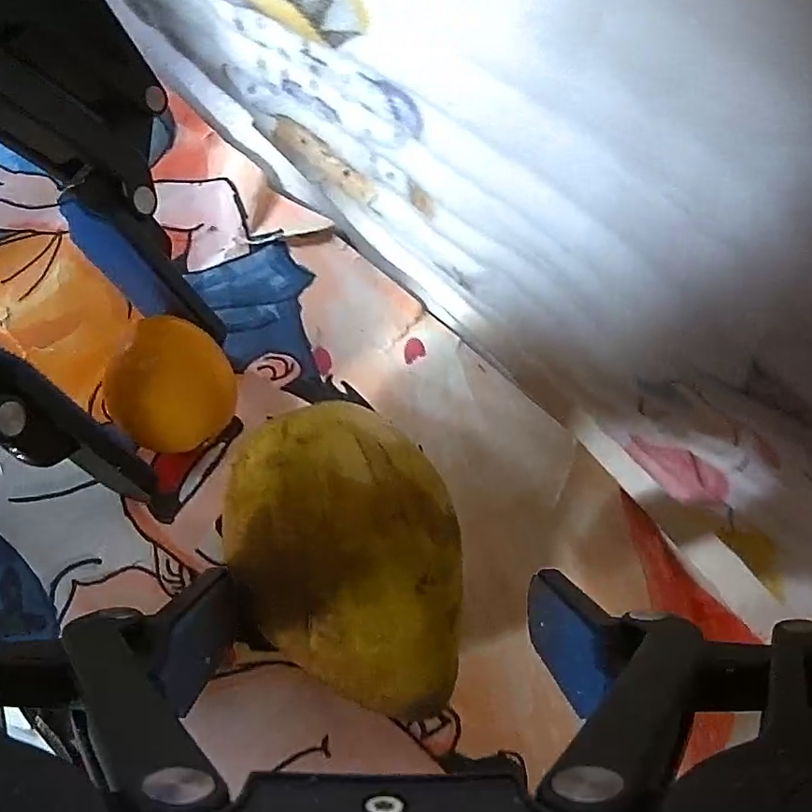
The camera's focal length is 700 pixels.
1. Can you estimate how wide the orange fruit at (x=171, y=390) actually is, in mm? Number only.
32
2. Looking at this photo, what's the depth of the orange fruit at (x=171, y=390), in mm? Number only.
161
